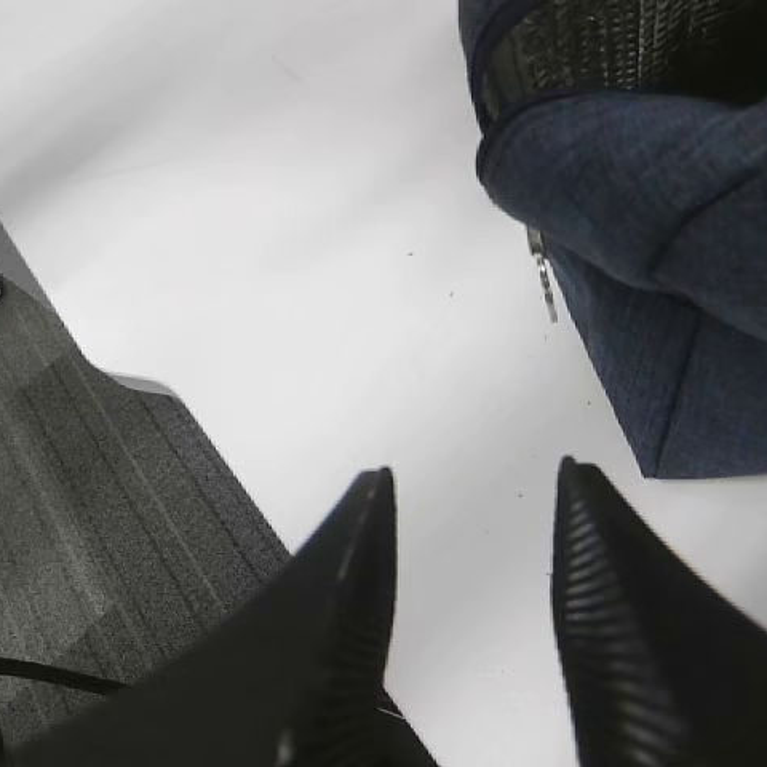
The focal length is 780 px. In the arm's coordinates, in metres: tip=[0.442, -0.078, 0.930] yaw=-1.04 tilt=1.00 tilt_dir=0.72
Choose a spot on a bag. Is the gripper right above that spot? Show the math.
Bag: at (748, 179)
Where the gripper would land: (604, 679)
Offset right in the picture ≈ 0.050 m
Offset up in the picture ≈ 0.056 m
Picture right, in the arm's axes = (cos(yaw), sin(yaw)) = (cos(-1.04), sin(-1.04)) = (0.506, -0.862)
Picture up, in the arm's axes = (-sin(yaw), cos(yaw)) = (0.862, 0.506)
Move = offset right × picture right + offset up × picture up = 0.050 × (0.506, -0.862) + 0.056 × (0.862, 0.506) = (0.074, -0.015) m
Target = tip + move = (0.442, -0.078) + (0.074, -0.015) = (0.516, -0.093) m
Length of the move = √(0.074² + (-0.015)²) = 0.076 m
Lined up (within 0.02 m)? 0.076 ≥ 0.02, so no
